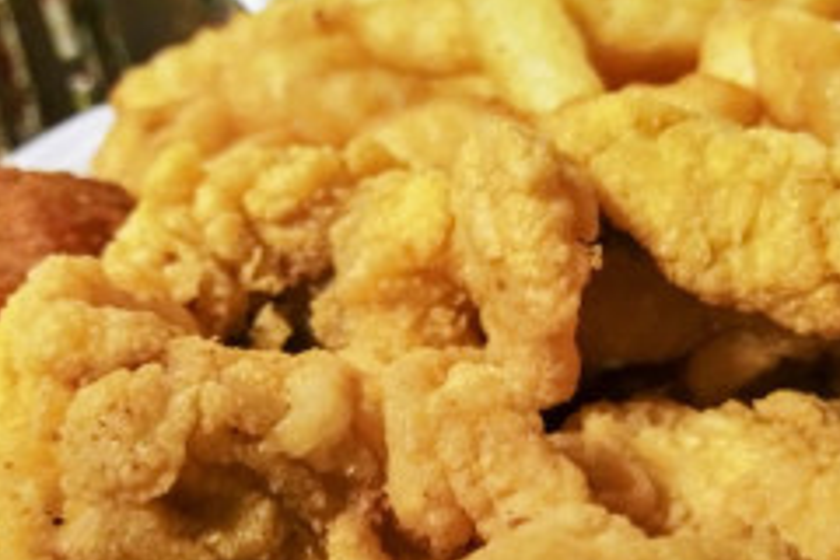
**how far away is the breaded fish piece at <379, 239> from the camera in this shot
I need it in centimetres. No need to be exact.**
The breaded fish piece at <379, 239> sits about 35 cm away.

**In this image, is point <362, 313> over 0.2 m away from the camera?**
Yes.

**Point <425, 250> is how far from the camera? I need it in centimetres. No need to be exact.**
It's 35 cm away.

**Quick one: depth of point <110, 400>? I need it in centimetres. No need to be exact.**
Close to 31 cm.

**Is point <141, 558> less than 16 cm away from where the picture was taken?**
No.

